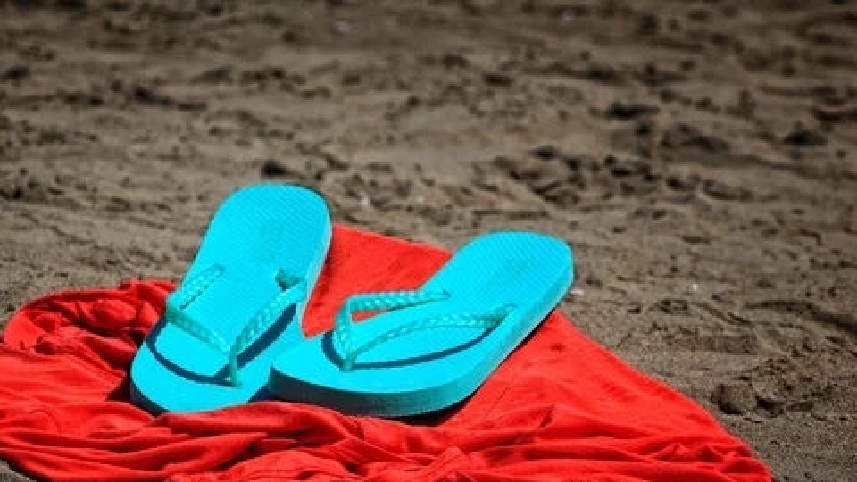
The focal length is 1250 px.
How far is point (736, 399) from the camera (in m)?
2.752
